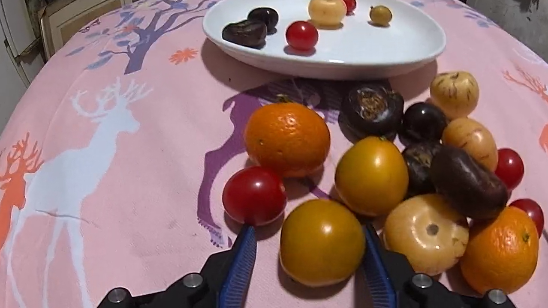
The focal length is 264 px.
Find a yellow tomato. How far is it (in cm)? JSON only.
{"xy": [322, 241], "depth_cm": 9.8}
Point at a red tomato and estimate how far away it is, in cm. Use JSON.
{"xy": [254, 195], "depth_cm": 11.6}
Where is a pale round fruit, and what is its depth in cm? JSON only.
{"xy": [427, 235], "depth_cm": 10.1}
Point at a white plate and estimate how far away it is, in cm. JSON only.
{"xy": [354, 63], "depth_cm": 16.4}
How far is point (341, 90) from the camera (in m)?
0.204
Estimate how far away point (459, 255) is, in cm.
9.7
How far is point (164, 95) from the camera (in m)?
0.198
